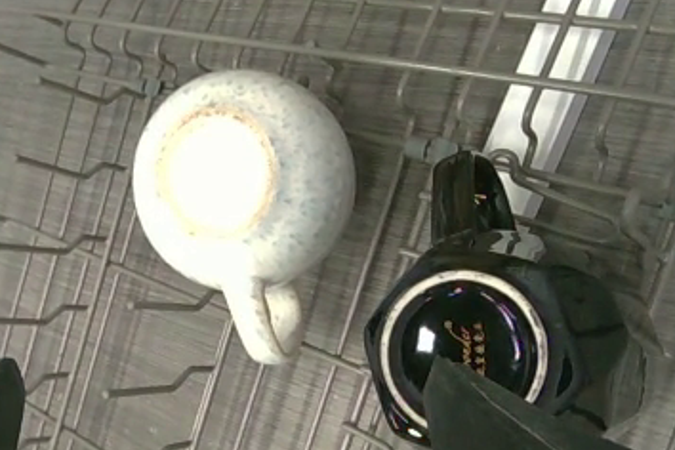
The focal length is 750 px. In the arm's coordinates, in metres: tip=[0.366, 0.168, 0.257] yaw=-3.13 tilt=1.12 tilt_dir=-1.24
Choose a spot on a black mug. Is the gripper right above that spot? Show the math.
Black mug: pixel (511, 306)
Where the gripper would land: (382, 384)
Offset right in the picture ≈ 0.038 m
Offset up in the picture ≈ 0.020 m
Picture right, in the arm's axes = (cos(yaw), sin(yaw)) = (cos(-3.13), sin(-3.13)) = (-1.000, -0.012)
Picture up, in the arm's axes = (-sin(yaw), cos(yaw)) = (0.012, -1.000)
Move = offset right × picture right + offset up × picture up = 0.038 × (-1.000, -0.012) + 0.020 × (0.012, -1.000) = (-0.038, -0.020) m
New position = tip + move = (0.366, 0.168) + (-0.038, -0.020) = (0.328, 0.148) m
Distance to move = √((-0.038)² + (-0.020)²) = 0.043 m
Lined up (within 0.02 m)? 0.043 ≥ 0.02, so no
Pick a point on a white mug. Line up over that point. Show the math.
White mug: pixel (245, 178)
Where the gripper would land: (382, 384)
Offset right in the picture ≈ -0.067 m
Offset up in the picture ≈ 0.081 m
Picture right, in the arm's axes = (cos(yaw), sin(yaw)) = (cos(-3.13), sin(-3.13)) = (-1.000, -0.012)
Picture up, in the arm's axes = (-sin(yaw), cos(yaw)) = (0.012, -1.000)
Move = offset right × picture right + offset up × picture up = -0.067 × (-1.000, -0.012) + 0.081 × (0.012, -1.000) = (0.068, -0.080) m
New position = tip + move = (0.366, 0.168) + (0.068, -0.080) = (0.434, 0.088) m
Distance to move = √(0.068² + (-0.080)²) = 0.105 m
Lined up to begin with (within 0.02 m)? 0.105 ≥ 0.02, so no
